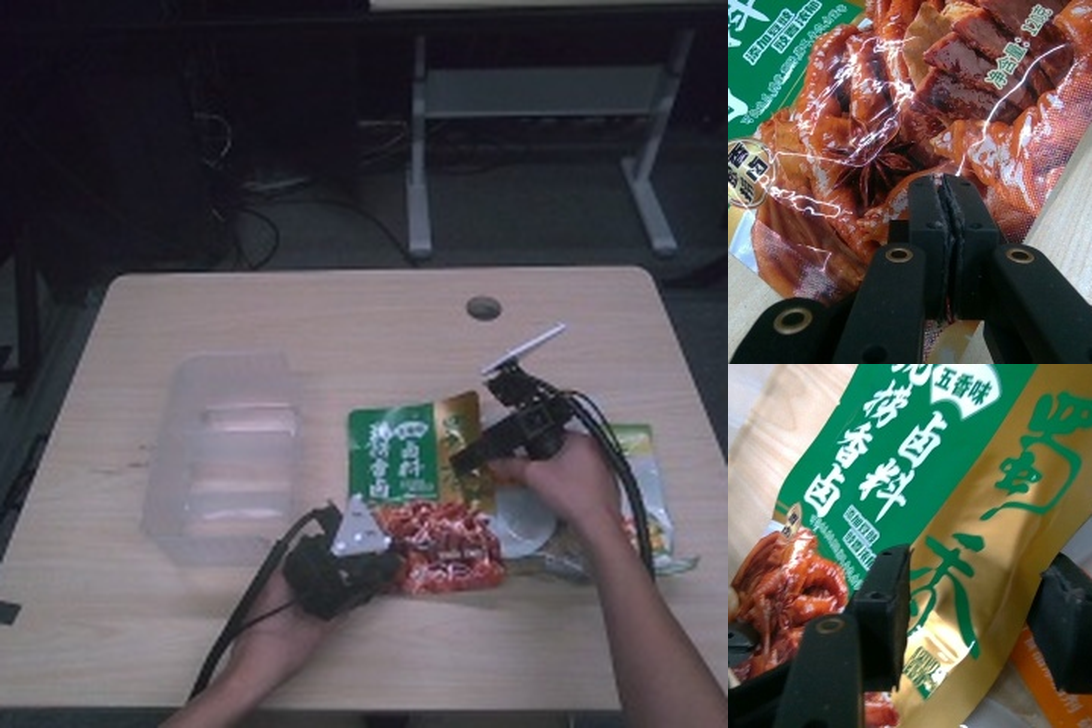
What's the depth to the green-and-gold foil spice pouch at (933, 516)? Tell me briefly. Looking through the camera, the green-and-gold foil spice pouch at (933, 516) is about 13.5cm away.
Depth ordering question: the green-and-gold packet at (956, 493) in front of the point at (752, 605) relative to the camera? yes
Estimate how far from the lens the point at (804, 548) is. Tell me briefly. The camera is separated from the point at (804, 548) by 17.1cm.
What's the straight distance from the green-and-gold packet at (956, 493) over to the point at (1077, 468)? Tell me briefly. Measured point to point, the green-and-gold packet at (956, 493) and the point at (1077, 468) are 4.5cm apart.
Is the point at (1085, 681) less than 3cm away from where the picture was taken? no
